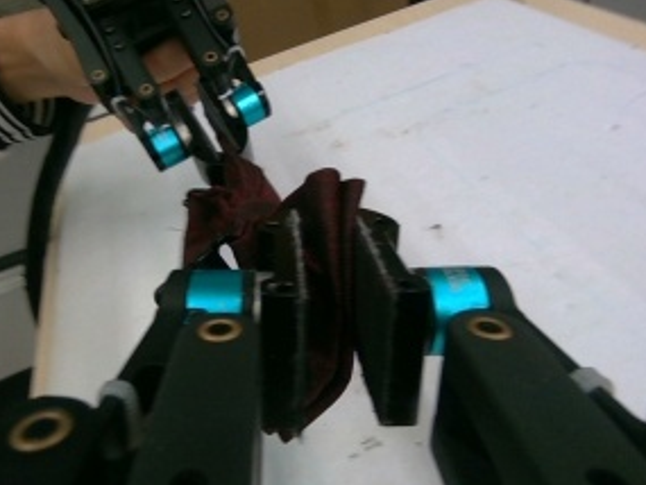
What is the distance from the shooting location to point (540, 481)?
4.7 centimetres

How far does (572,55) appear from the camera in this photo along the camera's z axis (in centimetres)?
44.5

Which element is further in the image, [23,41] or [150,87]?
[23,41]

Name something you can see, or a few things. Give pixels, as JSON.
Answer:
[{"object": "band", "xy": [325, 220]}]

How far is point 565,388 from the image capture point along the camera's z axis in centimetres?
5.8

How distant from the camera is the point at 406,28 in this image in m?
0.552

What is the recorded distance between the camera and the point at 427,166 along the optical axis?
14.58 inches

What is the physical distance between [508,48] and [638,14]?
5.658 ft

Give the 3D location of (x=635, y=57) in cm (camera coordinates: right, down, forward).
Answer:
(25.3, -15.1, 42.4)

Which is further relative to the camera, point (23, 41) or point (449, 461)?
point (23, 41)

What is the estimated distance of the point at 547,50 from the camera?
0.458 m

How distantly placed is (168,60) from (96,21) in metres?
0.034

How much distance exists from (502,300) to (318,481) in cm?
17.4

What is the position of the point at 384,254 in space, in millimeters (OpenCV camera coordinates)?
(10, 2, 86)

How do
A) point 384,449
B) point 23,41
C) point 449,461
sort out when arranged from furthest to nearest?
point 23,41 → point 384,449 → point 449,461

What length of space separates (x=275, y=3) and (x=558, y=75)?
1.504 m

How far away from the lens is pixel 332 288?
96 millimetres

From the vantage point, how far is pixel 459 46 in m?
0.499
